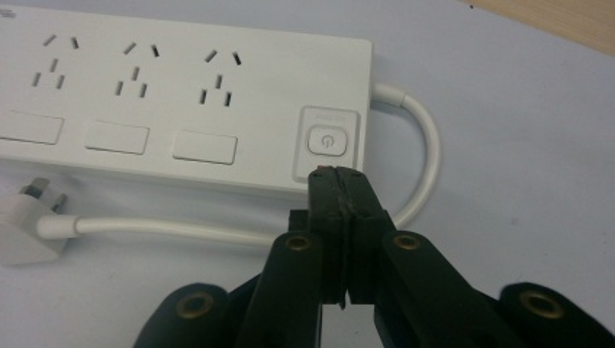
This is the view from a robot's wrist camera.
- If I want a cropped picture showing the white power strip without the small button seen at x=327, y=139, should I cut from the left or right side? Format: JSON
- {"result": "right"}
- Which side of the plug, right or left as the camera sees it, would you poke so that it slides closer to the white power strip? Format: JSON
- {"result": "left"}
- If this image were split down the middle into two tiles, which tile would lack the plug, left or right? Format: JSON
- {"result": "right"}
